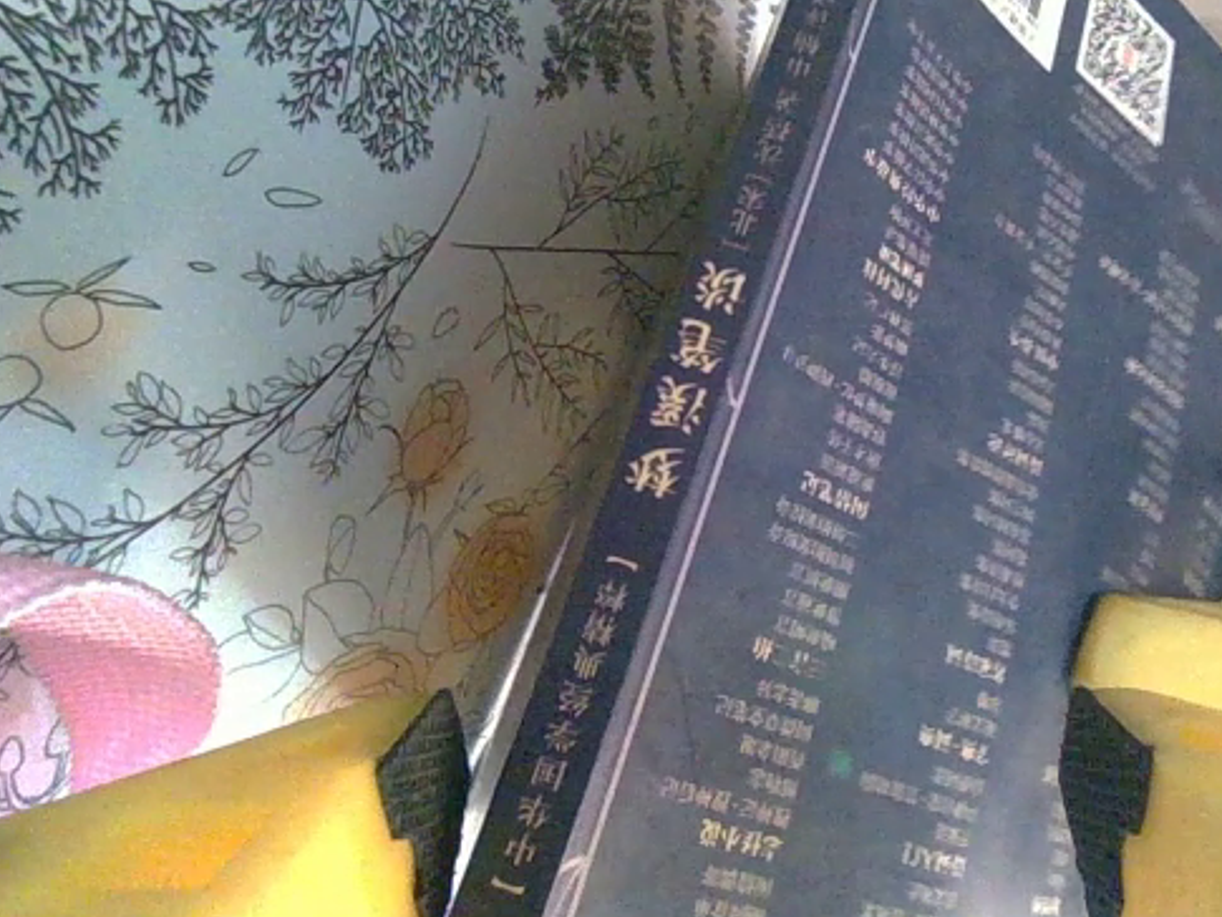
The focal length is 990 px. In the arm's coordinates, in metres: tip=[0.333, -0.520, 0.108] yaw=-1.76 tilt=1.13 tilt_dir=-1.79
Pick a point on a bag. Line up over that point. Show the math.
Bag: at (56, 653)
Where the gripper would land: (655, 698)
Offset right in the image ≈ -0.019 m
Offset up in the image ≈ -0.006 m (measured in the arm's xy plane; from this camera angle, the point appears above the landing spot)
Image right, in the arm's axes = (cos(yaw), sin(yaw)) = (cos(-1.76), sin(-1.76)) = (-0.188, -0.982)
Image up, in the arm's axes = (-sin(yaw), cos(yaw)) = (0.982, -0.188)
Move = offset right × image right + offset up × image up = -0.019 × (-0.188, -0.982) + (-0.006) × (0.982, -0.188) = (-0.002, 0.020) m
Goal = tip + move = (0.333, -0.520) + (-0.002, 0.020) = (0.331, -0.500) m
Length of the move = √((-0.002)² + 0.020²) = 0.02010 m
Lined up before the move (within 0.02 m)? 0.02010 ≥ 0.02, so no
